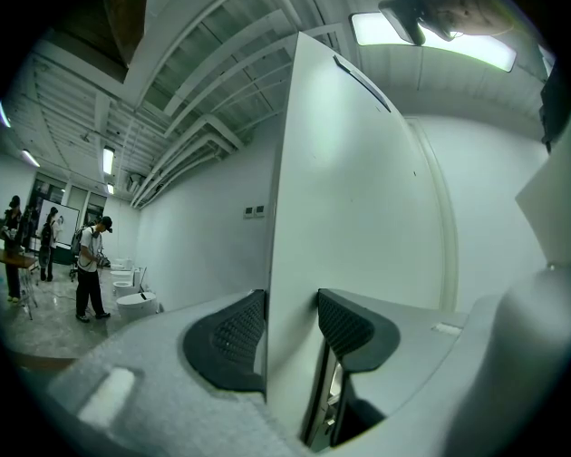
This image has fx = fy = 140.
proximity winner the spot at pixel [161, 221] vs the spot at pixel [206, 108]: the spot at pixel [206, 108]
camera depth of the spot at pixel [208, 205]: 5 feet
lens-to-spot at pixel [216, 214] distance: 5 feet
